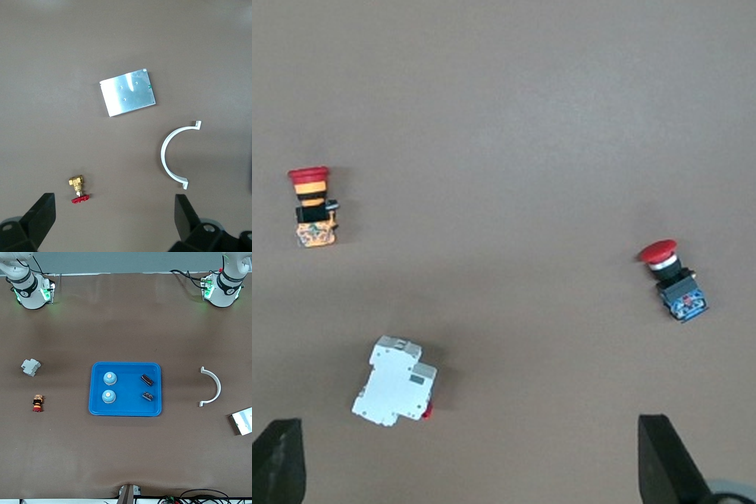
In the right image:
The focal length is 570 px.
To line the gripper up with the breaker located at [395, 382], it needs to move 10 cm to the left.
The forward distance from the fingertips along the gripper's pointing direction to the breaker located at [395, 382] is 38 cm.
